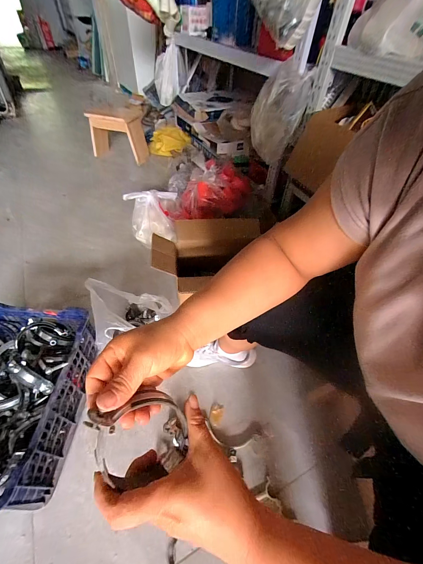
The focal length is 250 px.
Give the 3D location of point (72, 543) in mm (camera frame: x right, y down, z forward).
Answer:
(-298, 559, 504)

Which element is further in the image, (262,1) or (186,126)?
(186,126)

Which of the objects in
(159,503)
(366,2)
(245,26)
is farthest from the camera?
(245,26)

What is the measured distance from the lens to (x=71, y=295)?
931 millimetres

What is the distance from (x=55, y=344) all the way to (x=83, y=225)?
77.5 cm

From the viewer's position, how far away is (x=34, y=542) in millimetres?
503

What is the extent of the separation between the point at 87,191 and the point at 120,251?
64.5 cm

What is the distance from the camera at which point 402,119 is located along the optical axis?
0.19 m

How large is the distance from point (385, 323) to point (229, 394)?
582 mm

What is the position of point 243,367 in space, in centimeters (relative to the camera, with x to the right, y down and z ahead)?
(9.9, 27.2, 77.4)

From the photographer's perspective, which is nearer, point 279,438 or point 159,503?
point 159,503

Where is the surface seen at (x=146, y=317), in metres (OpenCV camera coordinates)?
(-0.229, 0.127, 0.855)

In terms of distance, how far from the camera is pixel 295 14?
747mm

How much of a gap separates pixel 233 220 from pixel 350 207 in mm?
704

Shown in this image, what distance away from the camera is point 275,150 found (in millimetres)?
1007

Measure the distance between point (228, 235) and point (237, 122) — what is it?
3.353 feet

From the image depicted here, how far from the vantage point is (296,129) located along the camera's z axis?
0.97 meters

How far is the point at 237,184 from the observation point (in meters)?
1.14

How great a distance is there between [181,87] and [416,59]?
5.528ft

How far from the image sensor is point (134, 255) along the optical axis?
3.699 feet

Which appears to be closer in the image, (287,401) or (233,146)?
(287,401)

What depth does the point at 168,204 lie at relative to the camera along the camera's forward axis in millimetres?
1192

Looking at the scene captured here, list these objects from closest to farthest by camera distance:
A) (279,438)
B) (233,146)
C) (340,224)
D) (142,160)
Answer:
1. (340,224)
2. (279,438)
3. (233,146)
4. (142,160)
